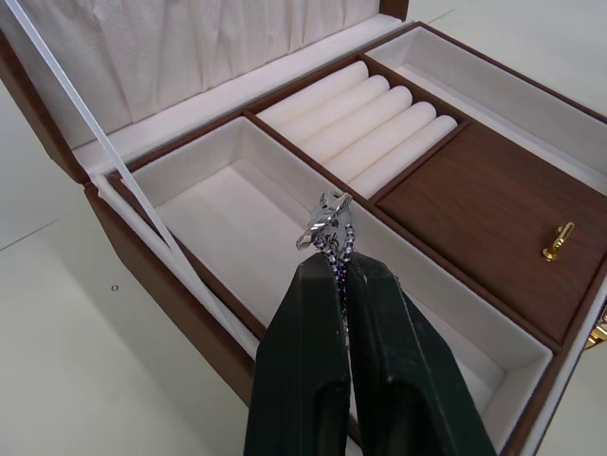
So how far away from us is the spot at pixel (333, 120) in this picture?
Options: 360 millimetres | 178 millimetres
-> 178 millimetres
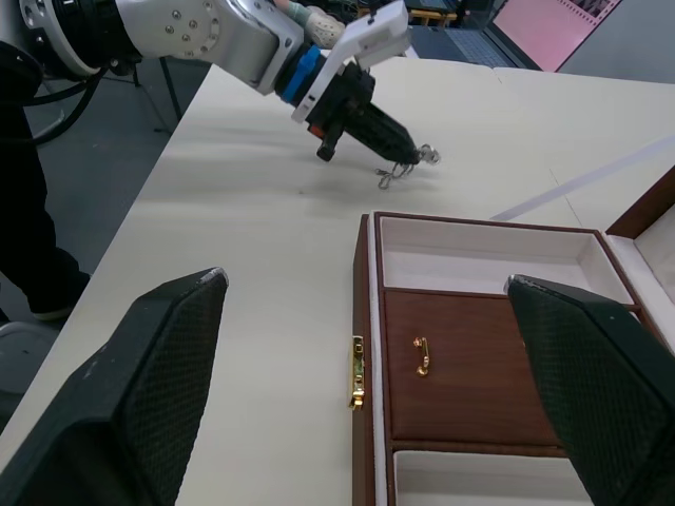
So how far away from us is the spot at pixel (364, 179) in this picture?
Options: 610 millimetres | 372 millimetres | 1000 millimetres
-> 372 millimetres
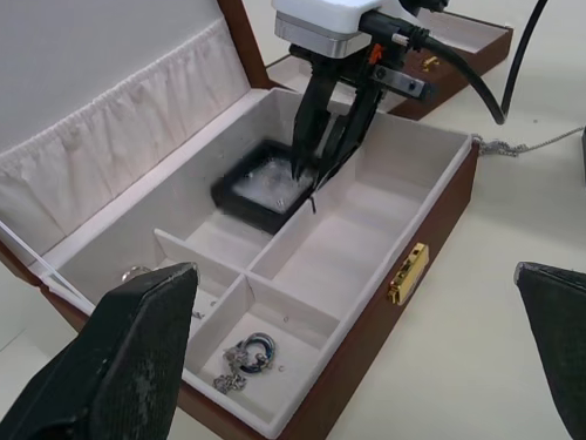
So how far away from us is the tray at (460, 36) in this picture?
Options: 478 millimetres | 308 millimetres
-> 478 millimetres
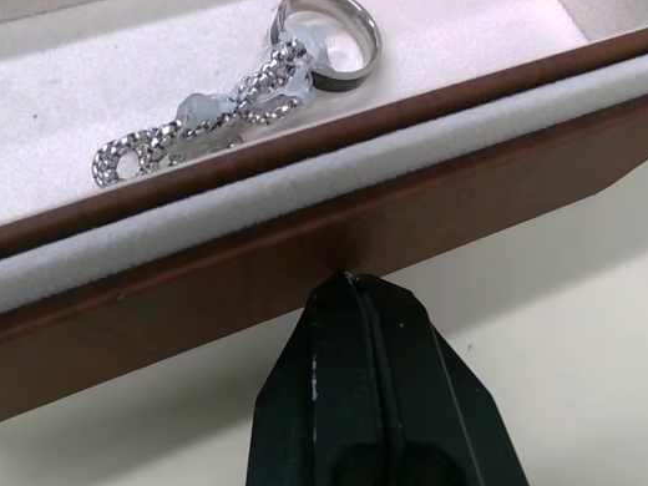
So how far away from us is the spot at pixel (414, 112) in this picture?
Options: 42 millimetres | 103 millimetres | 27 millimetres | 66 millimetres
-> 66 millimetres
